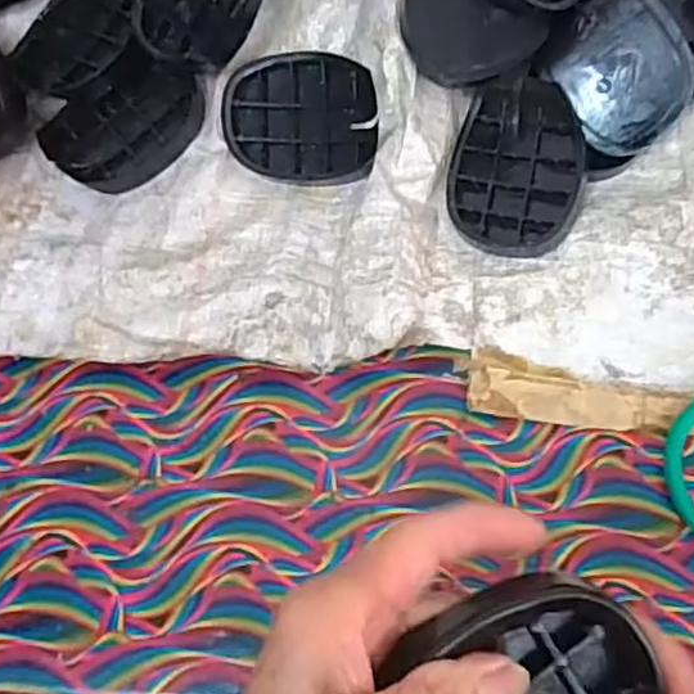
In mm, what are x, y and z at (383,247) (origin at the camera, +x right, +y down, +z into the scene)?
(23, -63, 472)

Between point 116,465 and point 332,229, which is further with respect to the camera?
point 332,229

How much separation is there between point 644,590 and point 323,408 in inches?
7.96

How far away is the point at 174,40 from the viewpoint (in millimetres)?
527

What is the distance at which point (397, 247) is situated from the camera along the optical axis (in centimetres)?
47.0

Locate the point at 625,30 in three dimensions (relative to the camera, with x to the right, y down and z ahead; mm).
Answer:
(183, -208, 477)

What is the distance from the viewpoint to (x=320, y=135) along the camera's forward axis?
526 mm

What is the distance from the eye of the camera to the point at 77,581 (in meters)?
0.420

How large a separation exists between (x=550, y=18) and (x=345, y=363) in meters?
0.274

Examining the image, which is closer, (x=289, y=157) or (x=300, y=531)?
(x=300, y=531)

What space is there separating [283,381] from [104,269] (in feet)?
0.474

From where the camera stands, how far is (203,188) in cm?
53.6

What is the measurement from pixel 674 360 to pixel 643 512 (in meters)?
0.097

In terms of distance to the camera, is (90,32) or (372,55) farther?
(90,32)

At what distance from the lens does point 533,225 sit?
480 millimetres

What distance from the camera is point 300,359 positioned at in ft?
1.514

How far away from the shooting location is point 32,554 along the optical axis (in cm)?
43.2

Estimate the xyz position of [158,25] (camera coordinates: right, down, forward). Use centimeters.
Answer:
(-13.1, -22.6, 53.0)

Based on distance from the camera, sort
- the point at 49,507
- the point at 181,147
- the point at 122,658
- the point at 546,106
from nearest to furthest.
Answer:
the point at 122,658 → the point at 49,507 → the point at 546,106 → the point at 181,147

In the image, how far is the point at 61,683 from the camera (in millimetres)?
404

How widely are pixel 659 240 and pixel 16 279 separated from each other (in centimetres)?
41.9

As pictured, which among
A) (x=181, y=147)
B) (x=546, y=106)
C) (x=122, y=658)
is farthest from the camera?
(x=181, y=147)

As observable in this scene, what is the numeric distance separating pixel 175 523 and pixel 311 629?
22.3cm
